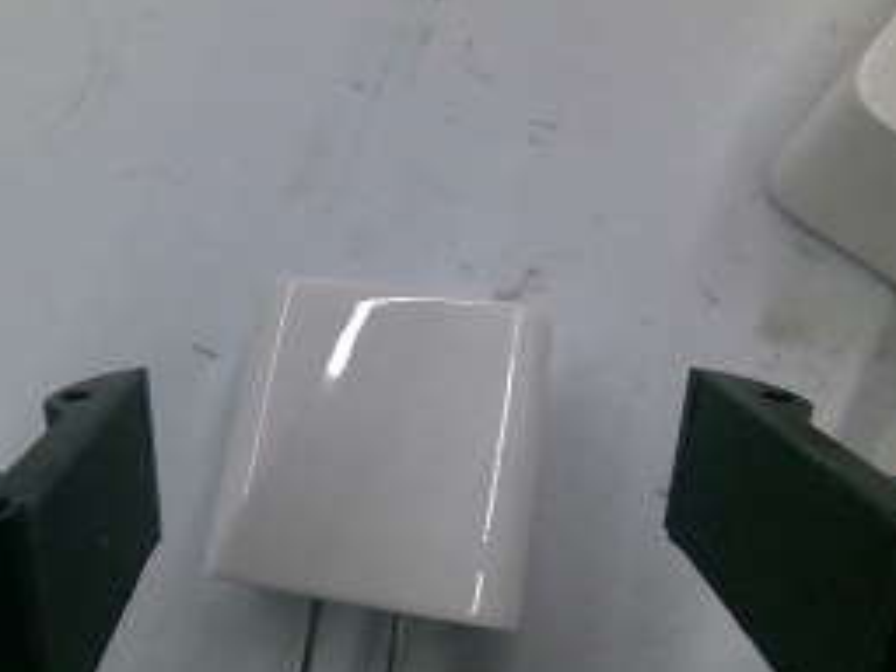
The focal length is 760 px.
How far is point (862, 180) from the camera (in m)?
0.126
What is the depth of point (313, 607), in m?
0.134
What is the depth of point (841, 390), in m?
0.136
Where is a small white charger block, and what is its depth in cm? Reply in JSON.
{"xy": [376, 453], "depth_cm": 11.1}
